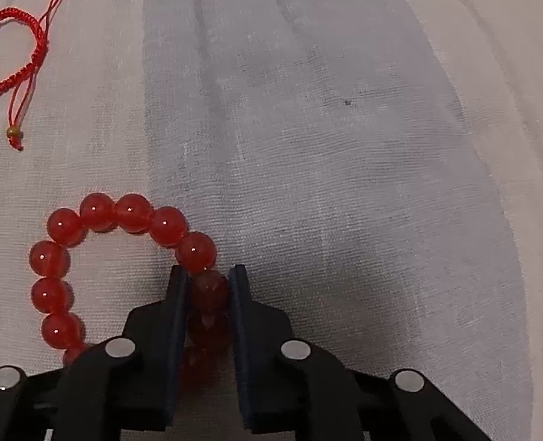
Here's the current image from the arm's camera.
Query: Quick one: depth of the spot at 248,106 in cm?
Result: about 14.2 cm
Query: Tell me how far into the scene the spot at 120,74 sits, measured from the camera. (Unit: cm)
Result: about 14.2 cm
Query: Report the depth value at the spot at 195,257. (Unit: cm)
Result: about 11.9 cm
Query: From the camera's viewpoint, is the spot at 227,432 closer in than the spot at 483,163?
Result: yep
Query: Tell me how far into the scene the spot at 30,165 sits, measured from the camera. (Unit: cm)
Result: about 12.7 cm
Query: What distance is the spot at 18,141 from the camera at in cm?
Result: about 12.7 cm
